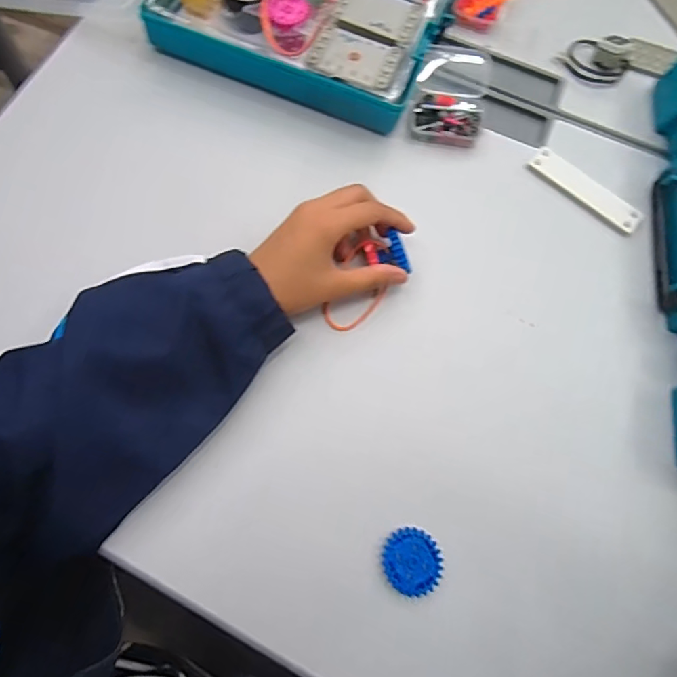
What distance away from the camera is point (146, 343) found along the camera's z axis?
1.065ft

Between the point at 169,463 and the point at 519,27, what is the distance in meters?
0.52

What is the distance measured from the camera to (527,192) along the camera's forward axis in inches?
17.75

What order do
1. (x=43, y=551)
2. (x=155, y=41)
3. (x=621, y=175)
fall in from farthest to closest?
1. (x=621, y=175)
2. (x=155, y=41)
3. (x=43, y=551)

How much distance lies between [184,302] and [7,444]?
135 millimetres

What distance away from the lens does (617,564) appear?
1.304ft

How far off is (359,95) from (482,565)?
369 mm

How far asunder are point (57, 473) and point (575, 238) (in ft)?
1.41

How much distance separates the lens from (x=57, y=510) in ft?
1.05

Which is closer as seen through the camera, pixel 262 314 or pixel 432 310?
pixel 262 314

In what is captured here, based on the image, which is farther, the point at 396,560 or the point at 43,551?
the point at 396,560

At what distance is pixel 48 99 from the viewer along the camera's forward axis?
0.41 m

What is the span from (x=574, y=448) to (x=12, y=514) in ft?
1.25

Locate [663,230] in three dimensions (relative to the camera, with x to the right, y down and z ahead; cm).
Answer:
(26.5, -9.6, 45.2)

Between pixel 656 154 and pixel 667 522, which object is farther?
pixel 656 154

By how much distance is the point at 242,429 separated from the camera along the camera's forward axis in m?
0.39

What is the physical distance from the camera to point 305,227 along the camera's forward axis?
13.80 inches

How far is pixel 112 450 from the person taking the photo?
1.057 ft

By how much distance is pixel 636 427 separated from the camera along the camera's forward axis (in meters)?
0.42

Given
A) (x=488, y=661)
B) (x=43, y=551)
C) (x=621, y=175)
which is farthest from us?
(x=621, y=175)

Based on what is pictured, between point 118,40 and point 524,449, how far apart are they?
0.50 meters

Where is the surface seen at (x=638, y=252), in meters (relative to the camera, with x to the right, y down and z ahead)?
(0.245, -0.078, 0.453)

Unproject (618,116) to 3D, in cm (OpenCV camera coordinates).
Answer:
(26.0, -21.4, 48.7)
